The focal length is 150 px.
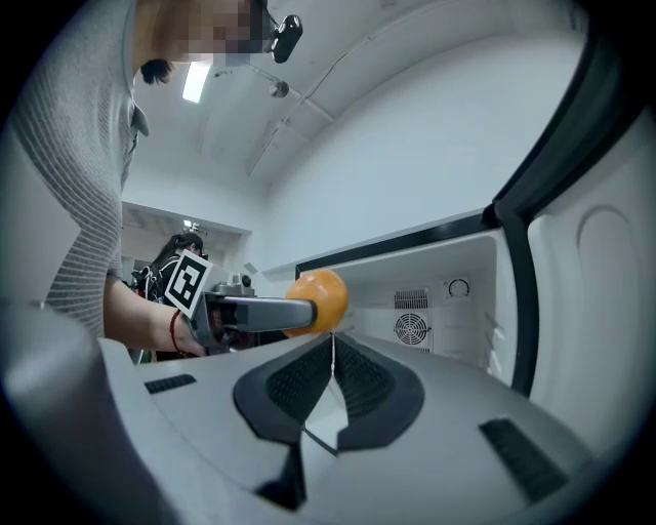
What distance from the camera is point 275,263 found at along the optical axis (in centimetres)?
194.9

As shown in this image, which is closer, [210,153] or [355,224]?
[355,224]

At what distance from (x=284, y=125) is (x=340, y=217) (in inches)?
60.14

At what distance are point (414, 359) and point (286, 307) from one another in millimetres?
106

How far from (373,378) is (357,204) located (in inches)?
46.76

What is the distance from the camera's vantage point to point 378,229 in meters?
0.988

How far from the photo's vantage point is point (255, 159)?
6.900 feet

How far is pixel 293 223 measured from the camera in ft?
5.824

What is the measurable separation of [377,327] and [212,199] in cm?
268.5

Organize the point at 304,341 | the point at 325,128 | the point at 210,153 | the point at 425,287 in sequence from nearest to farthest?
the point at 304,341
the point at 425,287
the point at 325,128
the point at 210,153

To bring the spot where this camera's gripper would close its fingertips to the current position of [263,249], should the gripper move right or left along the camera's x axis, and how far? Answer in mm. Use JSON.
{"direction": "left", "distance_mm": 1018}

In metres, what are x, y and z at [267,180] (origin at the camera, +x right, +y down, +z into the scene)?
(-1.177, -1.450, 2.590)

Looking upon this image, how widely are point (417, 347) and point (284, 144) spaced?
266.1 centimetres

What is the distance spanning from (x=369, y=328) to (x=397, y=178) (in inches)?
36.99

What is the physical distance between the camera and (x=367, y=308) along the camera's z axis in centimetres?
45.5

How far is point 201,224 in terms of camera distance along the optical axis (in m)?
1.940

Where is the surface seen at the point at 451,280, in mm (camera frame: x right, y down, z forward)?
(283, 50, 308)

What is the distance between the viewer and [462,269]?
0.886 ft

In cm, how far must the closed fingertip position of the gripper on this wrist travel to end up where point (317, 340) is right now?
1.2

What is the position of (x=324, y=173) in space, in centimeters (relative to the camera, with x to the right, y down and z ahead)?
(-6.3, -89.1, 150.3)

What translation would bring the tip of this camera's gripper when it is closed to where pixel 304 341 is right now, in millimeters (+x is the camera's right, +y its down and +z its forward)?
(-9, 0, -16)

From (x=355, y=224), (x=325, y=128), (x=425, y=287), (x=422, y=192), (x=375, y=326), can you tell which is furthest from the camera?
(x=325, y=128)

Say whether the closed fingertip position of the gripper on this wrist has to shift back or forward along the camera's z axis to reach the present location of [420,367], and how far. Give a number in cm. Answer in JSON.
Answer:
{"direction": "back", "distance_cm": 4.9}

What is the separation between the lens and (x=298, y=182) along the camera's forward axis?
1.872 m

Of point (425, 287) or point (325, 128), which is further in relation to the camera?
point (325, 128)

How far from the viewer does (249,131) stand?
69.73 inches
